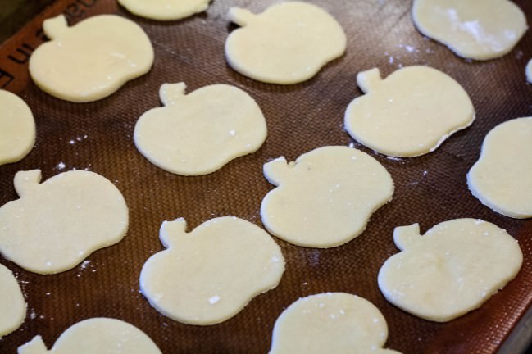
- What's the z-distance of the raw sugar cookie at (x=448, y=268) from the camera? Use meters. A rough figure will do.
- about 0.50 meters
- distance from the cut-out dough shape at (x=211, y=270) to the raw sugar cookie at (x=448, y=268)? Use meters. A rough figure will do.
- about 0.12 meters
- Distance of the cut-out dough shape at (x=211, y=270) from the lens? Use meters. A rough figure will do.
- about 0.49 meters
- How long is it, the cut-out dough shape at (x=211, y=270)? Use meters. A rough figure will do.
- about 0.07 meters
